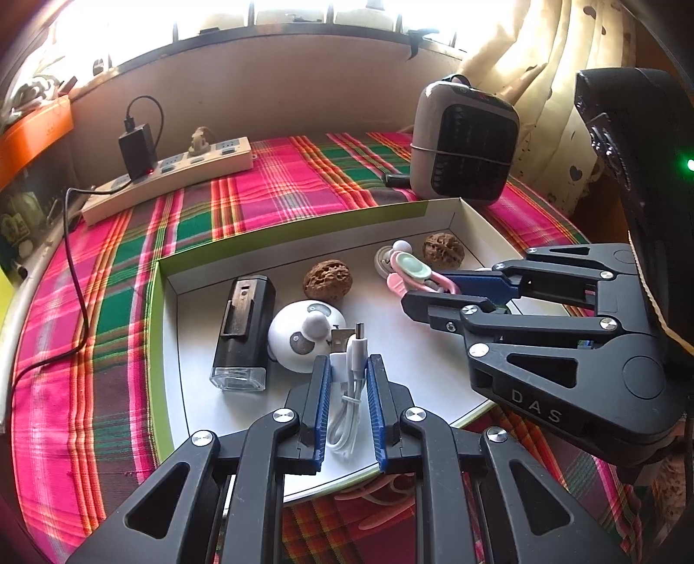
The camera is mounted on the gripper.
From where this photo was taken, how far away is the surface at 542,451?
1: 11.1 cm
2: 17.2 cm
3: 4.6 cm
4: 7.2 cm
1
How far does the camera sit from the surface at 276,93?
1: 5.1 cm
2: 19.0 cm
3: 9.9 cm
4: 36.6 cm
4
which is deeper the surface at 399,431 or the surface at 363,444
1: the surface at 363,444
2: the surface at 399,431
1
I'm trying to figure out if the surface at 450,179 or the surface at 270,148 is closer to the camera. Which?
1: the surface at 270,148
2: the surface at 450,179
2
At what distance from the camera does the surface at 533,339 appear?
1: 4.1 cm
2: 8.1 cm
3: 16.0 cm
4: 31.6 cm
2
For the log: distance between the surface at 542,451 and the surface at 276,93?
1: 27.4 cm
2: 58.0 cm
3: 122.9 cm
2
